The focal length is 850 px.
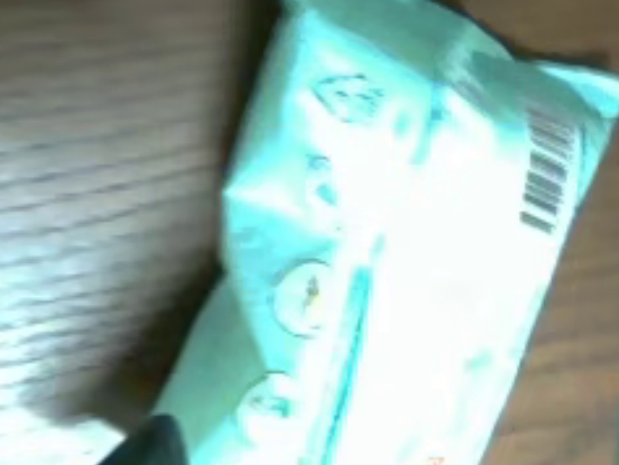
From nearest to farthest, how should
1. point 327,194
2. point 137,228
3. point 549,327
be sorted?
point 327,194
point 137,228
point 549,327

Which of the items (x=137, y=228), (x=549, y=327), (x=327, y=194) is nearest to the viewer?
(x=327, y=194)

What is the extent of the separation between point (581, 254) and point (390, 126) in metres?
0.082

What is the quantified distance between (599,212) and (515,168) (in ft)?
0.196

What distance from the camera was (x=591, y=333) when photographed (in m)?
0.209

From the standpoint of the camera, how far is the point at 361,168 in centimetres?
14.1

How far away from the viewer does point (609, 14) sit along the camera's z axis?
0.180 meters

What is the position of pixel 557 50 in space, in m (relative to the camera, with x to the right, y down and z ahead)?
(0.054, -0.040, 0.178)

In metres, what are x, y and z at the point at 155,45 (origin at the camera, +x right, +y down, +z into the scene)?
(-0.027, -0.033, 0.152)

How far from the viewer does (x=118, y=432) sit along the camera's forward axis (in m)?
0.176

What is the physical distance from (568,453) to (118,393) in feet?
0.387

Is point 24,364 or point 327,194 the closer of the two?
point 327,194

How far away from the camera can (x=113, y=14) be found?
14.8cm

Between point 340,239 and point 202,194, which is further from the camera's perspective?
point 202,194

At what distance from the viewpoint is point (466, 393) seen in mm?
159

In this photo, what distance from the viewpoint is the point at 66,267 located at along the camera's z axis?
160 millimetres

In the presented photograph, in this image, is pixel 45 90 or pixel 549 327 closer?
pixel 45 90

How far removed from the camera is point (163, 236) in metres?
0.165

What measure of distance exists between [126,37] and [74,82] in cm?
1.2

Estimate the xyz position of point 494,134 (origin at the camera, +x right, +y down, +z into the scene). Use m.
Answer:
(0.032, -0.017, 0.144)

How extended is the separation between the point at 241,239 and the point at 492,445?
0.328ft

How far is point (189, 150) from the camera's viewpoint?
0.160 metres

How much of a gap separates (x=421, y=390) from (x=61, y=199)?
73 millimetres
